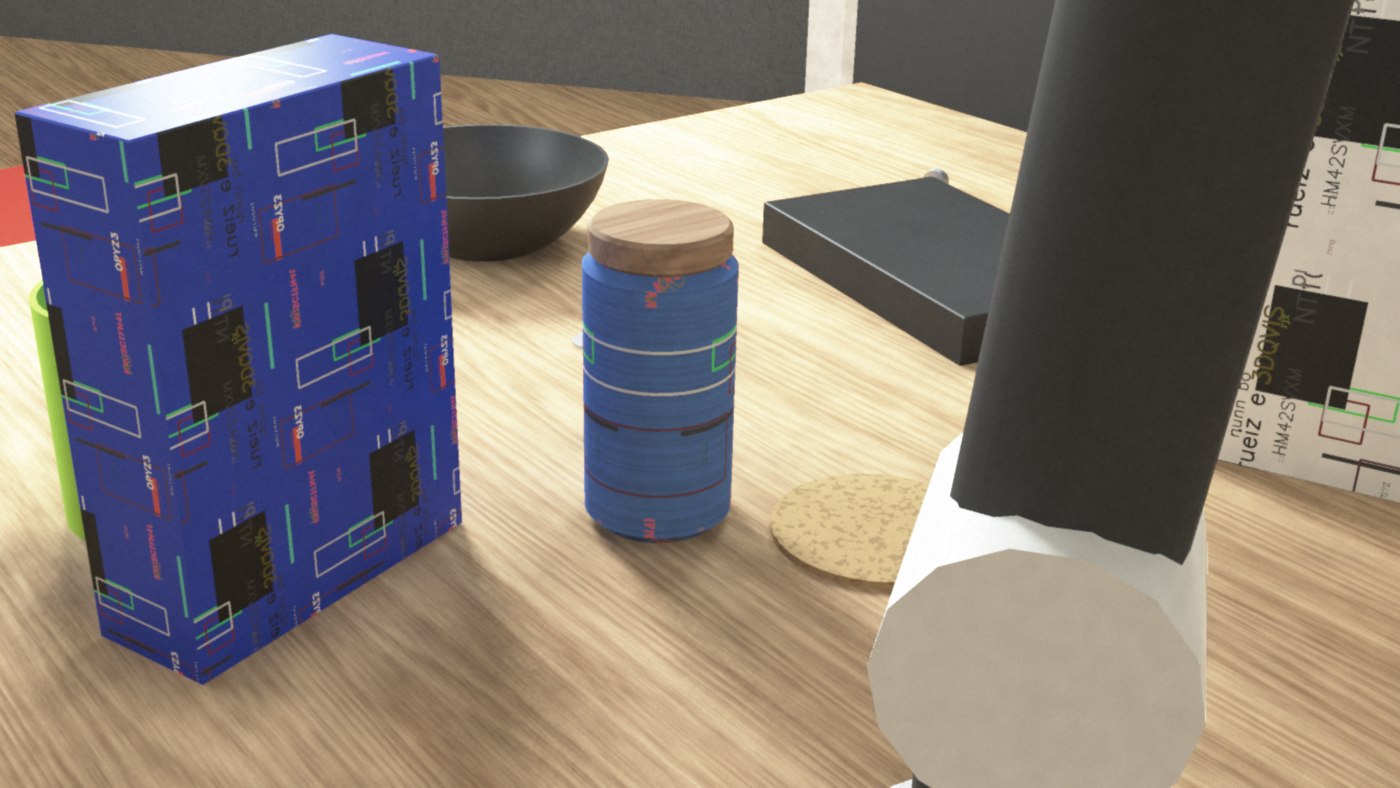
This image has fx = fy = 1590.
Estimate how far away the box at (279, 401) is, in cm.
65.2
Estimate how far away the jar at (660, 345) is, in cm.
72.3
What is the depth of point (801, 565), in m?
0.720
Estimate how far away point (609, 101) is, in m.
4.233
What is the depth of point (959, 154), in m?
1.314
